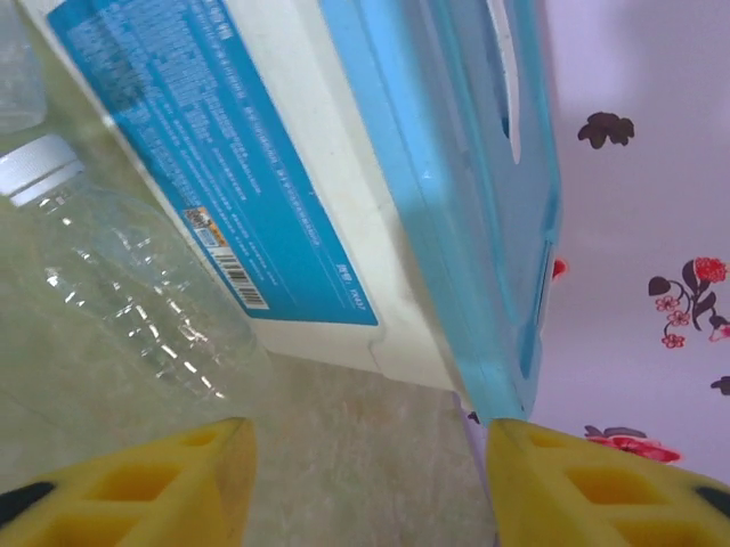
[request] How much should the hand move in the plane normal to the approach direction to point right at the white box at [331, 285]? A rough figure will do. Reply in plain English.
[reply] Move the gripper 2 centimetres left and 4 centimetres down.
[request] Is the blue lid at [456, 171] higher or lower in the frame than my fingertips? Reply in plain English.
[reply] In the frame, the blue lid at [456, 171] appears higher than the fingertips.
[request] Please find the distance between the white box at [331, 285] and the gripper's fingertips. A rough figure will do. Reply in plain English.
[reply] Around 14 centimetres, I'd say.
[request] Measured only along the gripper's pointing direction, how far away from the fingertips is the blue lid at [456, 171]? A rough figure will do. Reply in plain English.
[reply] Looks like 8 centimetres.
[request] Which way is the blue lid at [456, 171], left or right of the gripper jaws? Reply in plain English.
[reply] Easy: right.
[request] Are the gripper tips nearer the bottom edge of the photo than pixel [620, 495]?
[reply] No.
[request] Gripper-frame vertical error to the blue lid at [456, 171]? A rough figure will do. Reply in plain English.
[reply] 3 centimetres up in the tool frame.
